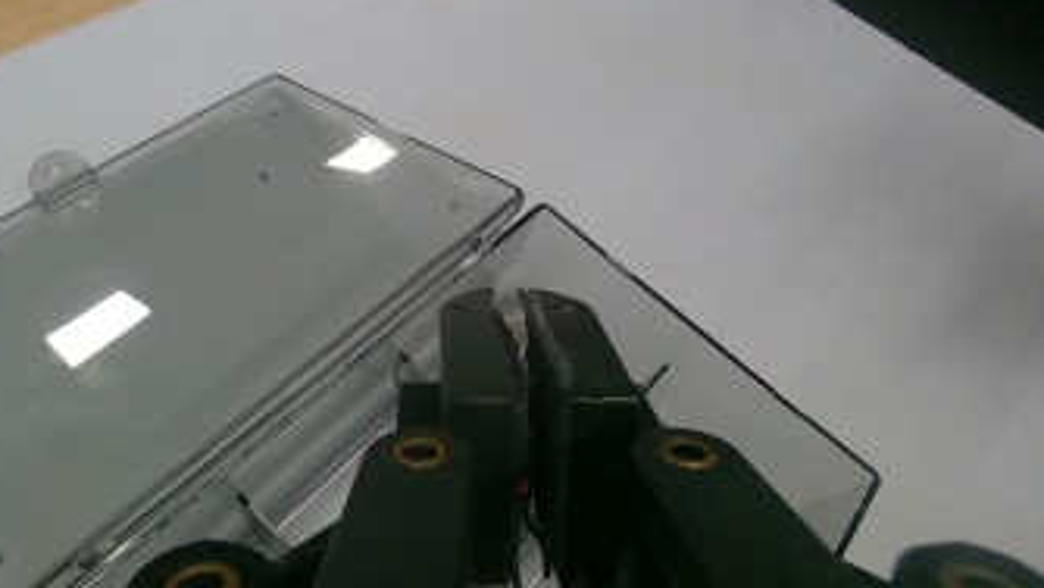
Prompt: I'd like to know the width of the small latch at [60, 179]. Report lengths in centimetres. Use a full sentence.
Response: The width across the small latch at [60, 179] works out to 2.2cm.

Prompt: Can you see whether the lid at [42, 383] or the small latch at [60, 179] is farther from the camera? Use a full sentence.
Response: For the lid at [42, 383] versus the small latch at [60, 179], the deeper object is the small latch.

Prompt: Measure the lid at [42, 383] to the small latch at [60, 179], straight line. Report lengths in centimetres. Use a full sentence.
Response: The direct distance between the lid at [42, 383] and the small latch at [60, 179] works out to 7.7cm.

